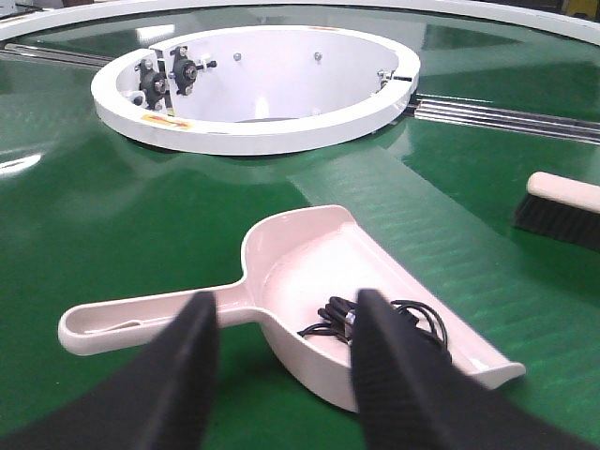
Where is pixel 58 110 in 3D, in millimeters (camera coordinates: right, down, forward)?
(-391, -163, 802)

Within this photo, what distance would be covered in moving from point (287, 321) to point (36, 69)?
0.906 meters

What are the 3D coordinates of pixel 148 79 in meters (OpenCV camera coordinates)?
(-0.278, -0.254, 0.940)

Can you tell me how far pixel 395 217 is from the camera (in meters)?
0.523

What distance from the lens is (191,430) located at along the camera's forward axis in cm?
8.9

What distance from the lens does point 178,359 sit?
0.282 ft

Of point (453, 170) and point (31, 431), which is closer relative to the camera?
point (31, 431)

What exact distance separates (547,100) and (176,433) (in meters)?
0.911

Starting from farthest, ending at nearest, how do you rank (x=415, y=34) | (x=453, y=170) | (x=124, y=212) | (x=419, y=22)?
(x=419, y=22) > (x=415, y=34) > (x=453, y=170) > (x=124, y=212)

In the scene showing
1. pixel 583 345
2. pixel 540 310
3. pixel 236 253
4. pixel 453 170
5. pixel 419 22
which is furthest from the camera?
pixel 419 22

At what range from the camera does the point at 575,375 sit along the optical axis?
348 millimetres

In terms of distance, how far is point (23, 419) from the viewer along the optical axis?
1.055 ft

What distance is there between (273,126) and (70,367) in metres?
0.395

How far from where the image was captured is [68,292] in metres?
0.428

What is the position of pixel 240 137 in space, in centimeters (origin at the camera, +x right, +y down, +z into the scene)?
(-6.3, -9.2, 62.6)

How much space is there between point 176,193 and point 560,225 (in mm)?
428

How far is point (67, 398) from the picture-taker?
33.6 cm

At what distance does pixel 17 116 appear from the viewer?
2.562 ft

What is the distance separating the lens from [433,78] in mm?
936

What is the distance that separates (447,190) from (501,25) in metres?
0.967

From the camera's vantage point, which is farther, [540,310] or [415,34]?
[415,34]

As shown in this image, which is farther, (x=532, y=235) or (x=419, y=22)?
(x=419, y=22)

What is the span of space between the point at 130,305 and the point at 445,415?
258 millimetres
